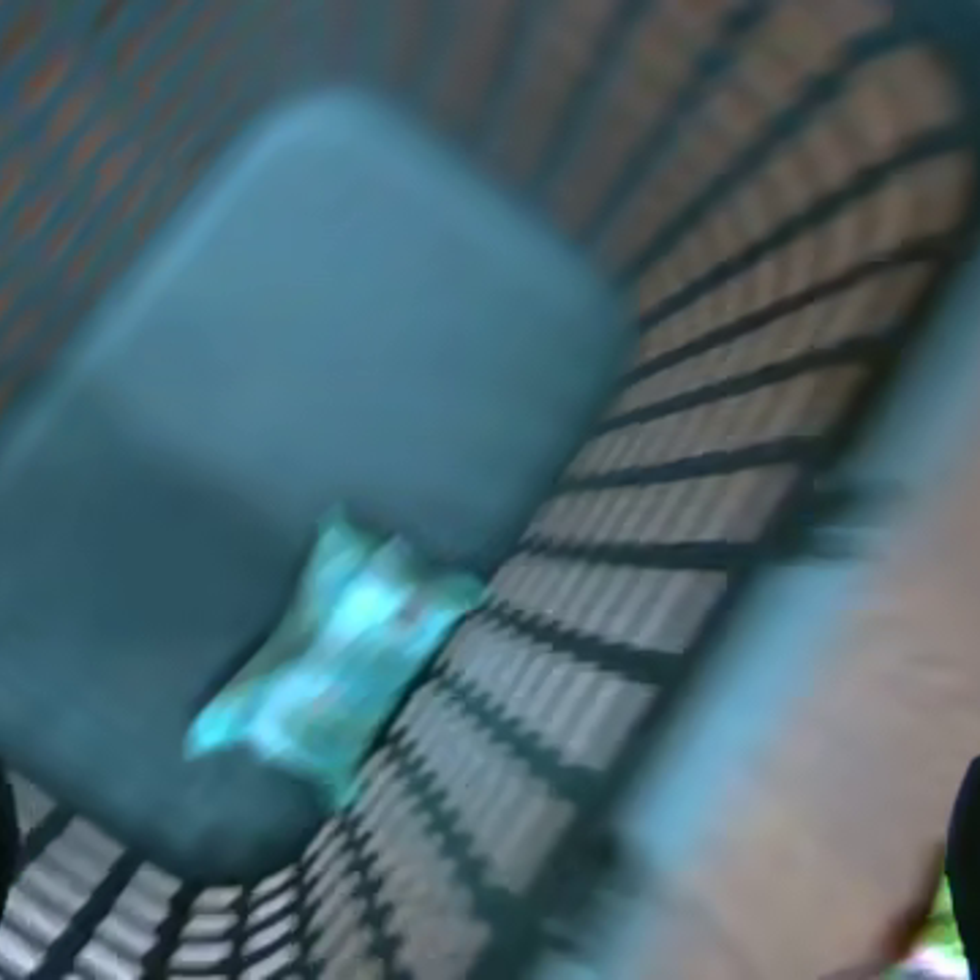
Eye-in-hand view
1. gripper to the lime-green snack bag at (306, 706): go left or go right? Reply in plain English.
Relative to my fingers, the lime-green snack bag at (306, 706) is on my left.
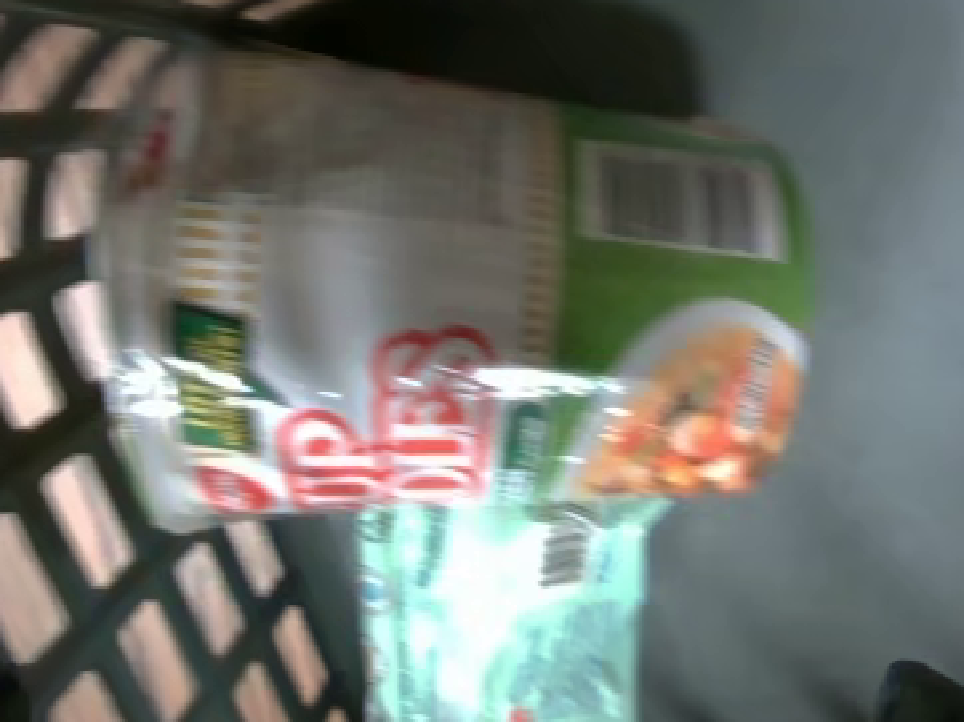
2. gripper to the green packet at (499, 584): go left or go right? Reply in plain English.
Relative to my fingers, the green packet at (499, 584) is on my right.
